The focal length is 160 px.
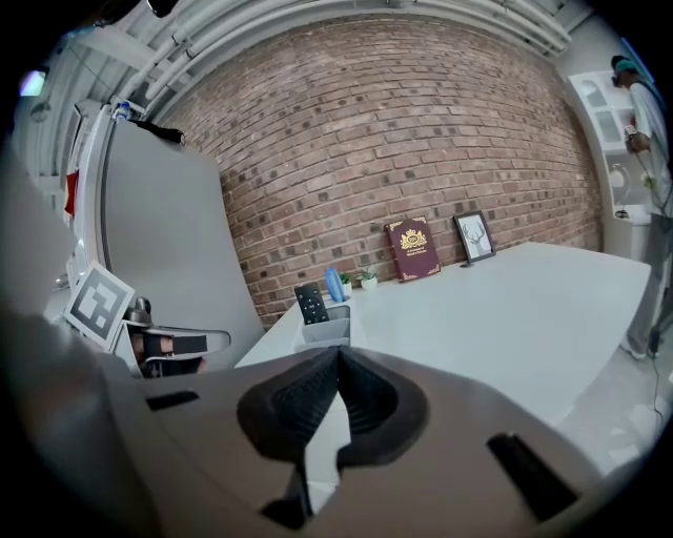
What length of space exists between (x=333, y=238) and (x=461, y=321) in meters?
0.525

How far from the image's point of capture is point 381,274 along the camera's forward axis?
0.660 m

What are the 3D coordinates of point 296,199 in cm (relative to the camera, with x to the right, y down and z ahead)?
(-18.1, -29.6, 63.9)

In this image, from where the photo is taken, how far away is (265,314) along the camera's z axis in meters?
0.766

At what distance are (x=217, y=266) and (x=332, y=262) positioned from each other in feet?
1.523

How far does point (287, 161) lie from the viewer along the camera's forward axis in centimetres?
61.0

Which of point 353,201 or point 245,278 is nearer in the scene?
point 353,201

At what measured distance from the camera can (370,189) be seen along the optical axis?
0.600 m

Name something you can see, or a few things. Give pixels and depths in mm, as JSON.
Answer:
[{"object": "black remote", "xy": [310, 304], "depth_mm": 266}]

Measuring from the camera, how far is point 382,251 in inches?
25.28

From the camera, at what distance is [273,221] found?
66.8cm

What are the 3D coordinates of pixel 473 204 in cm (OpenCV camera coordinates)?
(60.4, -28.4, 55.4)

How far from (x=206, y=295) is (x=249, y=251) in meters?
0.318

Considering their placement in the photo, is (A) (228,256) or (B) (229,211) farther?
(B) (229,211)

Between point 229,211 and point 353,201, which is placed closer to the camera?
point 353,201

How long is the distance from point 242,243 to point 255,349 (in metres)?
0.531

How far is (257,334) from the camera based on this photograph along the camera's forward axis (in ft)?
2.106

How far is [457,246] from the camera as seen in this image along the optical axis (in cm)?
59.8
